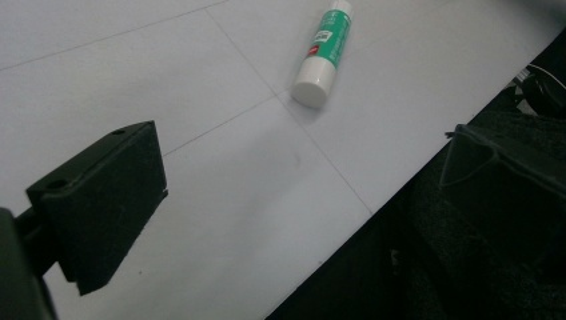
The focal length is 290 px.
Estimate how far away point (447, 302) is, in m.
0.21
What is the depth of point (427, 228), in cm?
23.1
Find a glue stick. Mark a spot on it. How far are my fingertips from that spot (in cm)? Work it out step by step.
Where the fingertips would meet: pixel (295, 147), depth ≈ 10.8 cm
Glue stick: pixel (317, 74), depth ≈ 19.7 cm
Ahead = object depth - fingertip depth = 19.7 - 10.8 = 8.9 cm
Right of the fingertips ≈ 1.8 cm
Down from the fingertips ≈ -5.4 cm
Distance = sqrt(ahead^2 + right^2 + down^2) = sqrt(8.9^2 + 1.8^2 + (-5.4)^2) = 10.6 cm
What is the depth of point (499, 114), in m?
0.27
